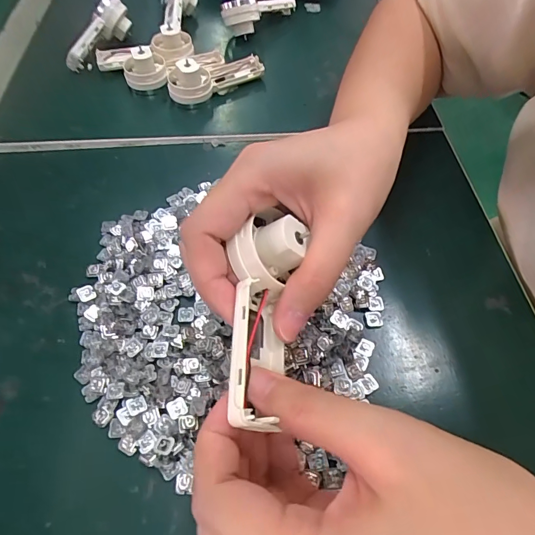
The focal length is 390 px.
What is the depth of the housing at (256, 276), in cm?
16.0
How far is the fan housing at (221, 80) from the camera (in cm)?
36.7
